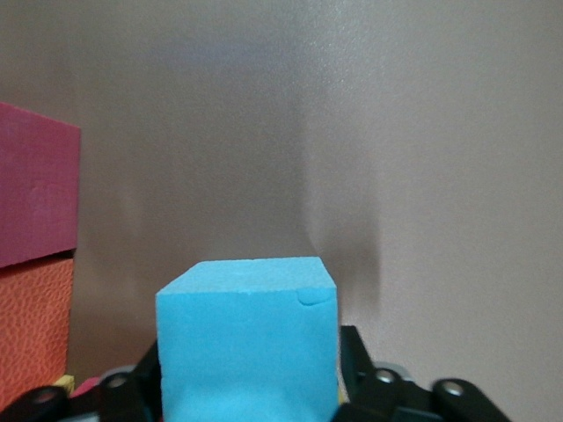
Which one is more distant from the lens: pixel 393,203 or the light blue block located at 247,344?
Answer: pixel 393,203
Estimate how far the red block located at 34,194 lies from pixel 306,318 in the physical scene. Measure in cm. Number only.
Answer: 12.0
